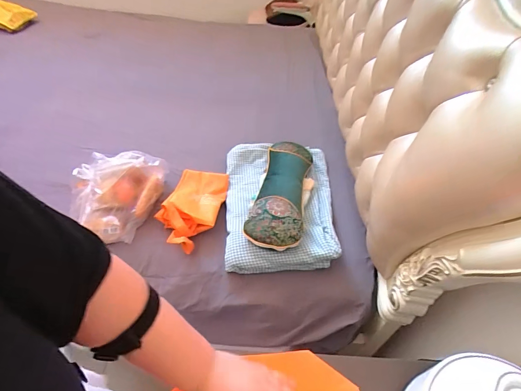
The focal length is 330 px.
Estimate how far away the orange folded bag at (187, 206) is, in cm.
93.2
